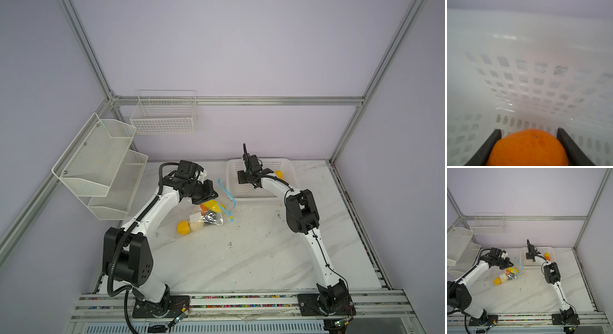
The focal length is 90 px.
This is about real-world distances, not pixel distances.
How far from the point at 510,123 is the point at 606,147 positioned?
11.7 centimetres

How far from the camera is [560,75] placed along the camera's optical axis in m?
0.051

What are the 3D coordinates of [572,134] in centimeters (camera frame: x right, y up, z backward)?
(5.2, -5.9, -11.7)

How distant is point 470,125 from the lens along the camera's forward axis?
0.103 metres

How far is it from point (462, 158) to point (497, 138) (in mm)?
54

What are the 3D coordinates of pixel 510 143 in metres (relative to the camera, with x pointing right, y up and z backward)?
(-0.013, -0.038, -0.064)

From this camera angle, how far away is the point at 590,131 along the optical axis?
0.117 meters

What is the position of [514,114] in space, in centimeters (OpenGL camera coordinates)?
(-2.1, -4.0, -12.7)

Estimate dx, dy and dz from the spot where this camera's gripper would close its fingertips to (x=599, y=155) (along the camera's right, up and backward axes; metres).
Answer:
(0.082, -0.030, -0.014)

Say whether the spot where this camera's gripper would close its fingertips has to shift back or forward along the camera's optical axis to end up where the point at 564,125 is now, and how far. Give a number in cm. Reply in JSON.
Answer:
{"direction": "forward", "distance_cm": 2.4}

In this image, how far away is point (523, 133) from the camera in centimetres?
7.0

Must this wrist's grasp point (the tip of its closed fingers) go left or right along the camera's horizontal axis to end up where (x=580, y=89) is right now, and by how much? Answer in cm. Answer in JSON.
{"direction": "right", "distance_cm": 3.3}

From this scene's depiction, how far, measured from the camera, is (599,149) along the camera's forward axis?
0.366 ft

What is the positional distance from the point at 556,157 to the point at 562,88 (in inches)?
1.66

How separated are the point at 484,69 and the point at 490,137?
5.7 centimetres

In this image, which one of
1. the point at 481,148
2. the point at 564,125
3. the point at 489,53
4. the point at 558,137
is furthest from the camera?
the point at 564,125

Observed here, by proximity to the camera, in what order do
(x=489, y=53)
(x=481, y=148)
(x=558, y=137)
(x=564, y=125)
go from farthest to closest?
(x=564, y=125)
(x=558, y=137)
(x=481, y=148)
(x=489, y=53)

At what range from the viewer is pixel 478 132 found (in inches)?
4.50

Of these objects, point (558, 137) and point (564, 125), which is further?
point (564, 125)

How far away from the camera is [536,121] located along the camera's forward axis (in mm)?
123

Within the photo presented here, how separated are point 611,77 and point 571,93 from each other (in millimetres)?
22

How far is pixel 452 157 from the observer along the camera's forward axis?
0.089 metres

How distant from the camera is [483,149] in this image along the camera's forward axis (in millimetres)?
68

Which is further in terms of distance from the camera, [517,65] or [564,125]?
[564,125]

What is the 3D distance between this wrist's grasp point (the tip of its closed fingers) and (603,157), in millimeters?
93

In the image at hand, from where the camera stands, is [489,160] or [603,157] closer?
[489,160]
